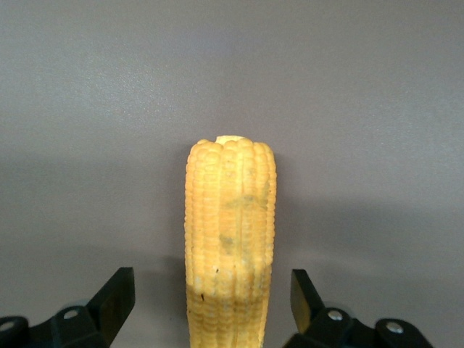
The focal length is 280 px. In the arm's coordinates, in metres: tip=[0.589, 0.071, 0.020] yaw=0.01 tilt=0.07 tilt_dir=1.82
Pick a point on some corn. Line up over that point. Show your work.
Corn: pixel (230, 232)
Where the gripper would land: (215, 277)
Error right in the picture ≈ 0.010 m
Error up in the picture ≈ 0.033 m
Picture right, in the arm's axes = (cos(yaw), sin(yaw)) = (cos(0.01), sin(0.01)) = (1.000, 0.010)
Picture up, in the arm's axes = (-sin(yaw), cos(yaw)) = (-0.010, 1.000)
Move = error right × picture right + error up × picture up = 0.010 × (1.000, 0.010) + 0.033 × (-0.010, 1.000) = (0.010, 0.033) m
New position = tip + move = (0.589, 0.071) + (0.010, 0.033) = (0.599, 0.104) m
Distance to move = √(0.010² + 0.033²) = 0.034 m
Already lined up (within 0.02 m)? 0.034 ≥ 0.02, so no
